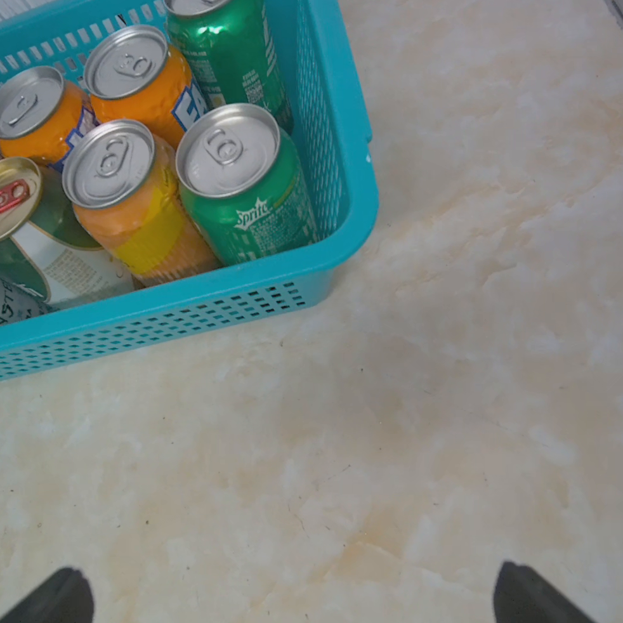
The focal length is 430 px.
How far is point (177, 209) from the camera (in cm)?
23.5
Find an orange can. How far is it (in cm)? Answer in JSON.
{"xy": [139, 83], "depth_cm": 23.9}
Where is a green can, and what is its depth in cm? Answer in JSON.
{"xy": [245, 197], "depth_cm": 20.1}
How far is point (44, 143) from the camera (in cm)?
25.0
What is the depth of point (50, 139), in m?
0.250
